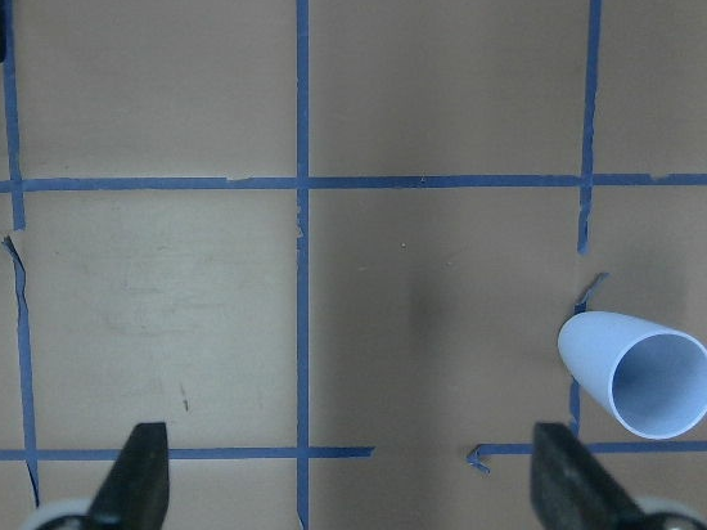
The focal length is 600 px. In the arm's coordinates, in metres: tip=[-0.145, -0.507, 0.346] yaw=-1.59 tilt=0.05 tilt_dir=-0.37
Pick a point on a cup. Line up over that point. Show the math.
Cup: pixel (643, 368)
Going straight down, the gripper lands at: (309, 265)
Gap right in the picture ≈ 0.268 m
Gap up in the picture ≈ -0.086 m
Picture right, in the arm's axes = (cos(yaw), sin(yaw)) = (cos(-1.59), sin(-1.59)) = (-0.019, -1.000)
Picture up, in the arm's axes = (-sin(yaw), cos(yaw)) = (1.000, -0.019)
Move = gap right × picture right + gap up × picture up = 0.268 × (-0.019, -1.000) + (-0.086) × (1.000, -0.019) = (-0.091, -0.266) m
Goal = tip + move = (-0.145, -0.507) + (-0.091, -0.266) = (-0.236, -0.773) m
Length of the move = √((-0.091)² + (-0.266)²) = 0.281 m
Lined up before moving (within 0.02 m)? 0.281 ≥ 0.02, so no
